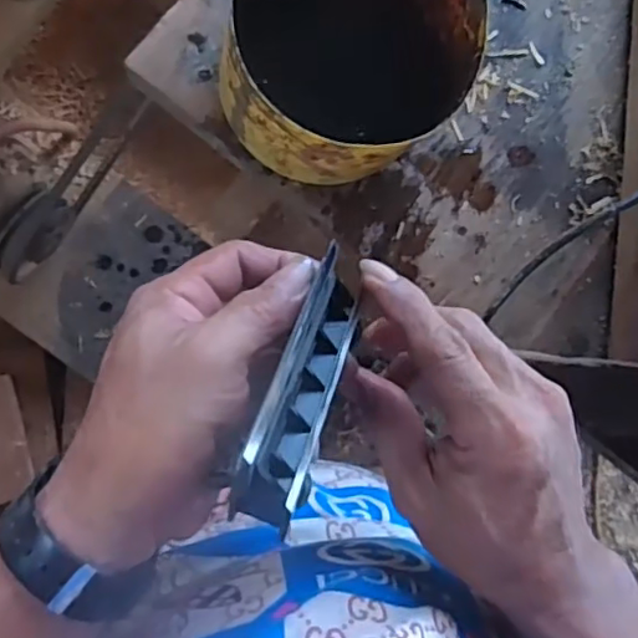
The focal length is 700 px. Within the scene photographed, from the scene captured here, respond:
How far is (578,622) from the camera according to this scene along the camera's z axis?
0.308m

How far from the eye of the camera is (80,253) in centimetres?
119.1

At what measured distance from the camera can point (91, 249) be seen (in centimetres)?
119.7

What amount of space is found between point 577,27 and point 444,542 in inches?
18.29

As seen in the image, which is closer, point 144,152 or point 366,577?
point 366,577

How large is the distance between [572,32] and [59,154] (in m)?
0.897

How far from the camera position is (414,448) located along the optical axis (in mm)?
317

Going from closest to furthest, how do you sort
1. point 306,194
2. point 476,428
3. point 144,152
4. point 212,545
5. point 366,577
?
point 476,428 < point 366,577 < point 212,545 < point 306,194 < point 144,152

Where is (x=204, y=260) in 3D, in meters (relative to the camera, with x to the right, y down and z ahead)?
(-0.050, -0.026, 0.301)

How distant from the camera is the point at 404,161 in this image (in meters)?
0.561

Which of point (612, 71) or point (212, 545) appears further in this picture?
point (612, 71)

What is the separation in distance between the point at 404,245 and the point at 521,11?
0.223 meters

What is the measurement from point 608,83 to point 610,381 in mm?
249

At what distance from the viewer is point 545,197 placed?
22.80 inches

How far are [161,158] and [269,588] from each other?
3.576 ft

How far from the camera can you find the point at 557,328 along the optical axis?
1.907 feet

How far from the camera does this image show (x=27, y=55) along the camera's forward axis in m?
1.199

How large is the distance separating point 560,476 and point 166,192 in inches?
44.74

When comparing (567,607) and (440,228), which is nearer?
(567,607)

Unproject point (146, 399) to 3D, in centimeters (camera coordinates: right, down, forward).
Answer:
(-6.2, 2.9, 25.3)

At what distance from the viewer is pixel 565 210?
1.907 feet

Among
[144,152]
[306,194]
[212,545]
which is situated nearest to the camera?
[212,545]

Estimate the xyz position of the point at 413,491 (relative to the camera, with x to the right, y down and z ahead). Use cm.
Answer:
(4.0, 7.4, 31.3)
